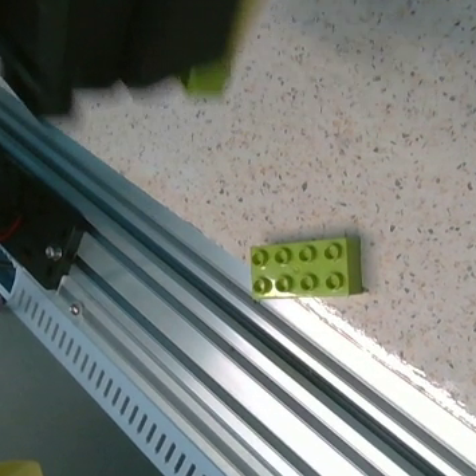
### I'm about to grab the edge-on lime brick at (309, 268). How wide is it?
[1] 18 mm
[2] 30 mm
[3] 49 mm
[2] 30 mm

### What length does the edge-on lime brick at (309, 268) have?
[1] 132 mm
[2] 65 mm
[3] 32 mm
[2] 65 mm

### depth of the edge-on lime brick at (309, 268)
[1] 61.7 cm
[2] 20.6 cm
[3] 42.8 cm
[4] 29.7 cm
[4] 29.7 cm

